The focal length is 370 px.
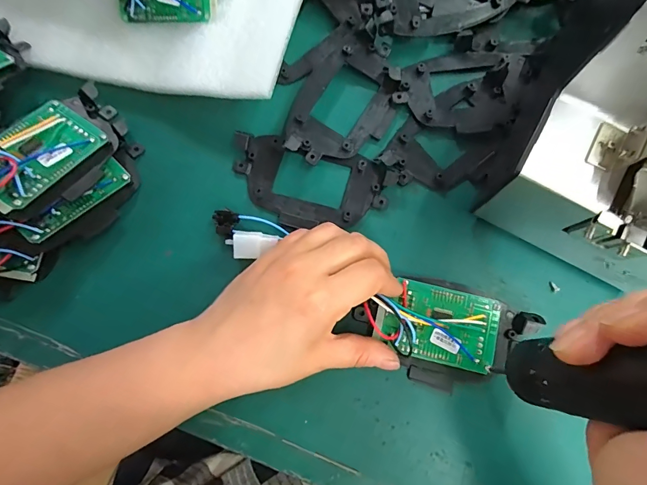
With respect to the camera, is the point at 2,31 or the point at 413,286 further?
the point at 2,31

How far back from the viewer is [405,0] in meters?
0.286

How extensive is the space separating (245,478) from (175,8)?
15.05 inches

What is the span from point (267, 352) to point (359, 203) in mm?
126

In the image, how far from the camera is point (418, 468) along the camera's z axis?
239 millimetres

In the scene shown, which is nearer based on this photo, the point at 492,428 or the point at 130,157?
the point at 492,428

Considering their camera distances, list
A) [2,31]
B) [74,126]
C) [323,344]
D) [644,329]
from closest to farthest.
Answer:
[644,329] → [323,344] → [74,126] → [2,31]

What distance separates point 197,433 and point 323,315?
0.130m

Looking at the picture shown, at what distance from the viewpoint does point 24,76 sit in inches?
11.46

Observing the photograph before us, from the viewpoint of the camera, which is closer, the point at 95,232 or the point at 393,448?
the point at 393,448

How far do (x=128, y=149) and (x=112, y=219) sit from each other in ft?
0.178

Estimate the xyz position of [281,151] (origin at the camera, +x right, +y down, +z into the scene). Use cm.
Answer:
(-3.1, -6.9, 28.7)

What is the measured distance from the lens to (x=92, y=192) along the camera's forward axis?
0.899ft

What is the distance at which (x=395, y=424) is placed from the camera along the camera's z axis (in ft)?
0.804

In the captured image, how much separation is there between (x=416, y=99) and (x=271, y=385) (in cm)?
23.0

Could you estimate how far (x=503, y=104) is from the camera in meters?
0.282

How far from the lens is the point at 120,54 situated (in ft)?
1.014

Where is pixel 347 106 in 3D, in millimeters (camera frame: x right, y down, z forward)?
(19, -106, 290)

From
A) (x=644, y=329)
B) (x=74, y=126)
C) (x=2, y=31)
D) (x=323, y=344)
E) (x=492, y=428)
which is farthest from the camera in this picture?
(x=2, y=31)

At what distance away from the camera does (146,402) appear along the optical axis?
0.210 meters

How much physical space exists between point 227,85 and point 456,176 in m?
0.180

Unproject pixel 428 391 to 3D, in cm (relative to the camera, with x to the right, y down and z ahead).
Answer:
(7.1, 10.0, 24.7)

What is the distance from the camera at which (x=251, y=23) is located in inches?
11.08
